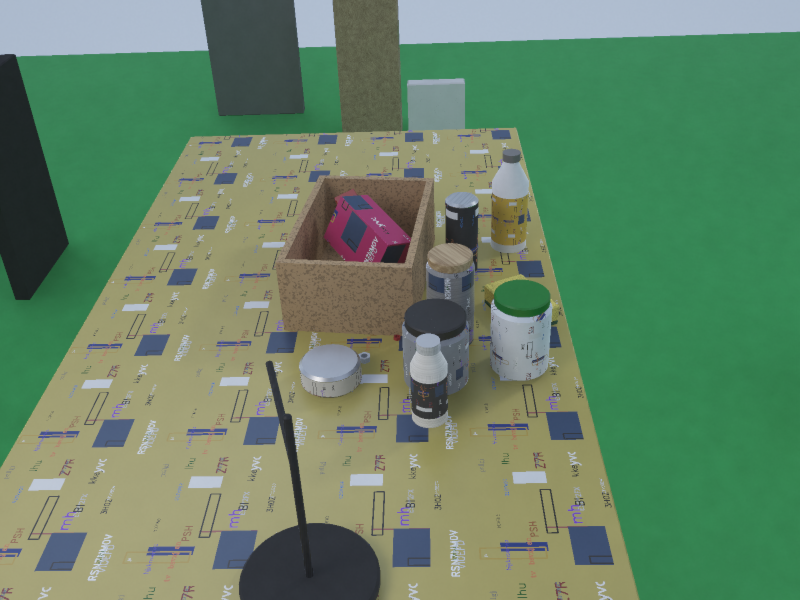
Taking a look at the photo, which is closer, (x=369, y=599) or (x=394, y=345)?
(x=369, y=599)

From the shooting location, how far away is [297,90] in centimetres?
450.5

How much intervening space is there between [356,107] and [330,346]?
3027mm

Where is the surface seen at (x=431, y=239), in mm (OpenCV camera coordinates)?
(54, -104, 1466)

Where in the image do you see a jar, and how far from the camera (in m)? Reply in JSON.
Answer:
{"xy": [520, 330], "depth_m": 1.124}

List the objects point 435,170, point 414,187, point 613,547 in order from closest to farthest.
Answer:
point 613,547
point 414,187
point 435,170

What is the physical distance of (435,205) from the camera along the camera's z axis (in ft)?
5.370

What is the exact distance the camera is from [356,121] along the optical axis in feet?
13.456

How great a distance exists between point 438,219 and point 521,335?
50.8 cm

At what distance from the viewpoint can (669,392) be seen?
2.526 metres

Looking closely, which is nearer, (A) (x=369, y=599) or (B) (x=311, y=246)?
(A) (x=369, y=599)

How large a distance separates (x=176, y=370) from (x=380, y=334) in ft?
0.990

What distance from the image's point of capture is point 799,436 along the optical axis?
2.349 meters

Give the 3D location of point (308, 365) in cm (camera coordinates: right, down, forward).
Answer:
(-12.5, 9.0, 116.8)

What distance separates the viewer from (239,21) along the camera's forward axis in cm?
431.4

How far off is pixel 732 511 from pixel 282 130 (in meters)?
3.017

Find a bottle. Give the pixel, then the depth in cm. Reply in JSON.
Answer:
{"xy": [429, 383], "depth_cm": 106.4}

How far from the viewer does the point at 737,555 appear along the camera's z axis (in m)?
2.017

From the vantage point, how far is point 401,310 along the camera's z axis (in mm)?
1253
